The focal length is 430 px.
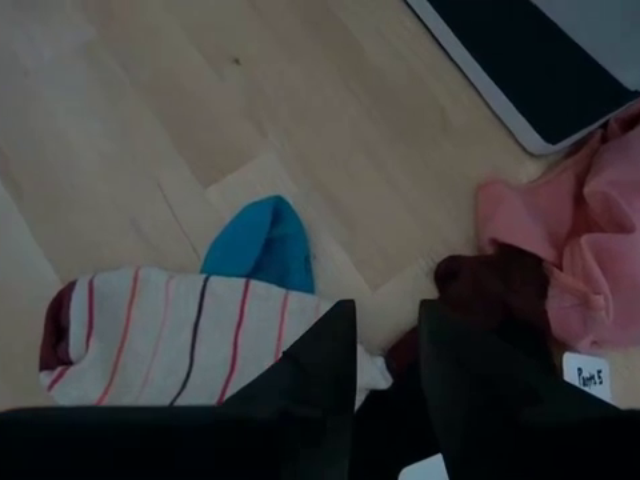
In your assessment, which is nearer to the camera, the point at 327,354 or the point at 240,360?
the point at 327,354

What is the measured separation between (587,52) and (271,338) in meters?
0.187

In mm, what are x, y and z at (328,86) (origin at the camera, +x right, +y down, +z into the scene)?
(6, -93, 263)

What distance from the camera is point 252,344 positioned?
8.18 inches

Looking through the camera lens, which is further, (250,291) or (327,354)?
(250,291)

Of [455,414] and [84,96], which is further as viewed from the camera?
[84,96]

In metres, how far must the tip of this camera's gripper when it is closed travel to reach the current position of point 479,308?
0.123

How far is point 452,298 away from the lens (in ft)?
0.712

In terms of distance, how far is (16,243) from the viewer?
0.234 meters

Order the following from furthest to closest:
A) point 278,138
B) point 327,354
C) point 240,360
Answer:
point 278,138 > point 240,360 > point 327,354

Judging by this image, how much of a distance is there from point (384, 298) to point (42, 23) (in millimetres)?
259

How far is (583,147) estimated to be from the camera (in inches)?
9.78

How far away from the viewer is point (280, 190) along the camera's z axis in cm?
24.6

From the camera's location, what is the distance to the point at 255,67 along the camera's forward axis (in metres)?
0.264

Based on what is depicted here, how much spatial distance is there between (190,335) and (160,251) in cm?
5.2

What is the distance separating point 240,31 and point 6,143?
0.482ft

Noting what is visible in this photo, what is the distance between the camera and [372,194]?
0.247m

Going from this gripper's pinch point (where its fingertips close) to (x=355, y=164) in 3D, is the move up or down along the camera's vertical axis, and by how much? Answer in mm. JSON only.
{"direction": "up", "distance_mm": 63}

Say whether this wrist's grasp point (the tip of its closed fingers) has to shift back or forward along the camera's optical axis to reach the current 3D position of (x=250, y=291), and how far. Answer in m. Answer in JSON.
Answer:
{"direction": "forward", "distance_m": 0.107}

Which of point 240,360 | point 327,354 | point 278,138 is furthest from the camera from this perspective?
point 278,138

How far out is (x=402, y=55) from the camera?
0.889 ft

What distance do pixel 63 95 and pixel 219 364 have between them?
180mm

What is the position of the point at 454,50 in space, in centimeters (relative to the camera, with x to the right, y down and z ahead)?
(8.4, -11.9, 26.5)

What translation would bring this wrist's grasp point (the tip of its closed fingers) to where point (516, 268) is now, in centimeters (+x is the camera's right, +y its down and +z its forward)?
(8.4, -0.4, 10.9)

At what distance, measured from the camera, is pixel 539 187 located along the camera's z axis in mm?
241

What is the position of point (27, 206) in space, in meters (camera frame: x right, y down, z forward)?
(-0.156, -0.018, 0.239)

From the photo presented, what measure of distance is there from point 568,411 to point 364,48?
0.852ft
